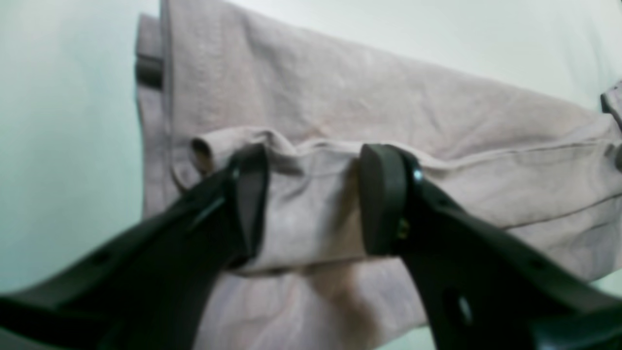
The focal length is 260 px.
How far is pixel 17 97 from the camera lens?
90 millimetres

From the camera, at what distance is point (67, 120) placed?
9.6 cm

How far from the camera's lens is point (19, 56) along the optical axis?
9.0 cm

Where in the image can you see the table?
(58, 146)

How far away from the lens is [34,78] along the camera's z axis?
0.302 feet

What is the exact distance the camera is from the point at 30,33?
3.60 inches

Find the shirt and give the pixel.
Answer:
(312, 203)
